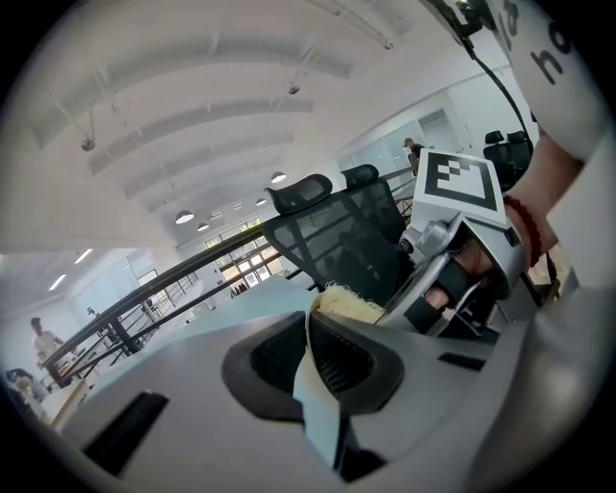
**Question:** Is the spot at (234, 313) set back farther from the camera than the spot at (213, 194)?
**Answer:** No

**Question:** From this vantage point, how far off is the spot at (218, 186)? Report lengths in meters. Roughly is fine. Number only.
**Answer:** 4.3

**Question:** From this vantage point, how far off is the spot at (234, 156)? Report lengths in meters. Roughly is fine. Number only.
**Answer:** 3.6

**Question:** Say whether the spot at (418, 303) sits closer to the lens than the spot at (276, 134) does.
**Answer:** Yes

